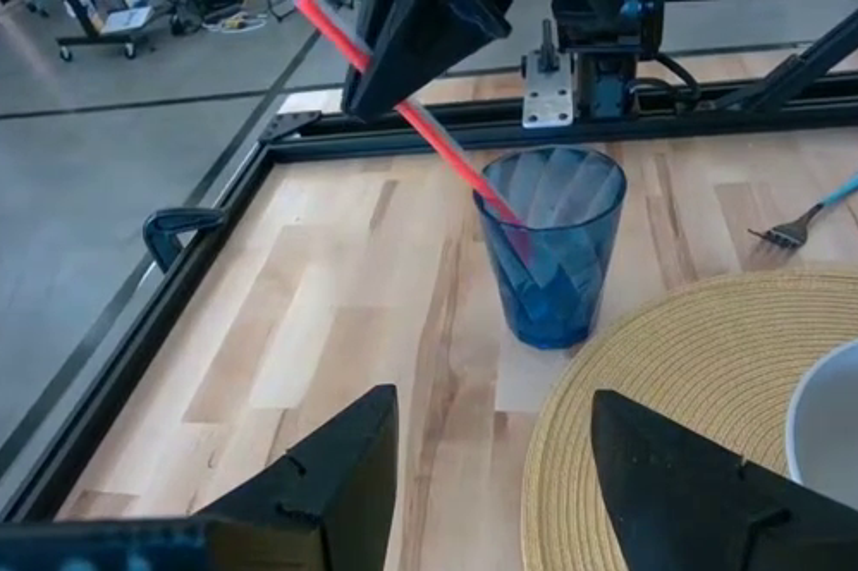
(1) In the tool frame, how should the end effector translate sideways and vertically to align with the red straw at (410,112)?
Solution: left: 3.1 cm, then up: 5.6 cm
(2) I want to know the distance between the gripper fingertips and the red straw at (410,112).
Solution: approx. 21.5 cm
